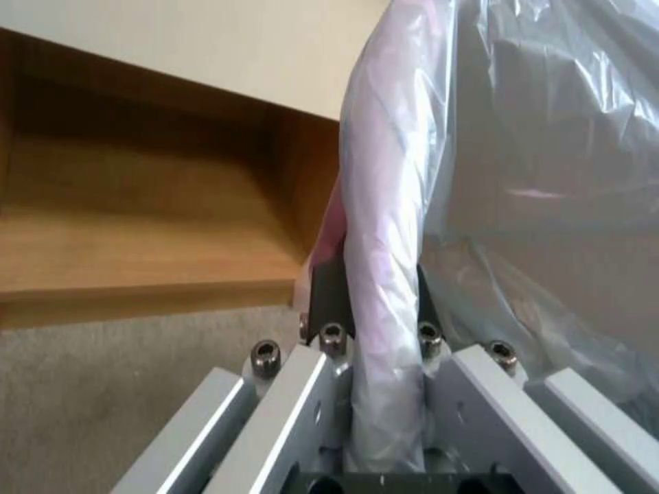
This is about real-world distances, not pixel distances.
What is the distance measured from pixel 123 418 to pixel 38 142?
0.29m

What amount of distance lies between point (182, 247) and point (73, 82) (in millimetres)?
278

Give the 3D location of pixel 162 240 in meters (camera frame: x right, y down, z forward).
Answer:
(-0.224, -0.007, 0.444)

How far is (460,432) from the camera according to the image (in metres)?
0.08

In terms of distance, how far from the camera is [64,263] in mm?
369

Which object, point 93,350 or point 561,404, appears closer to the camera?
point 561,404

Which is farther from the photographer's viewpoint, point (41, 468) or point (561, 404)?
point (41, 468)

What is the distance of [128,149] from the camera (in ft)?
1.64

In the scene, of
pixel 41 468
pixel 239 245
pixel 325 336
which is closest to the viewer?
pixel 325 336

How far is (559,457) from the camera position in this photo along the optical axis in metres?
0.06

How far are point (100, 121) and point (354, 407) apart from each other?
566mm

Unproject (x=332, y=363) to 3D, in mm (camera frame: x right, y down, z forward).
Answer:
(0, 25, 95)

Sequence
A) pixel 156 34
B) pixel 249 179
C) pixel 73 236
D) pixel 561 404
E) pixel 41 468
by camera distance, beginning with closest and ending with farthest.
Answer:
pixel 561 404 < pixel 156 34 < pixel 41 468 < pixel 73 236 < pixel 249 179

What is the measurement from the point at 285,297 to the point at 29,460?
0.33m

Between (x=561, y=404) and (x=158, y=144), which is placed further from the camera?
(x=158, y=144)

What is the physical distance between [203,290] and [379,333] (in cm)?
41.4

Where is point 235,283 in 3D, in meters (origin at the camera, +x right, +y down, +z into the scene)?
(-0.133, 0.038, 0.470)

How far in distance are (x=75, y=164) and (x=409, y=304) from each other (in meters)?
0.51

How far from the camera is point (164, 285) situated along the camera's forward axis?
0.41 meters

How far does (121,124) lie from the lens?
52.1 centimetres

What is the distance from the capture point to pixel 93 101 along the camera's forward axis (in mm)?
516

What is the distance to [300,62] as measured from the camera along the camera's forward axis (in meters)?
0.30

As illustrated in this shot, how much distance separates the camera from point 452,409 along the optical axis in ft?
0.28
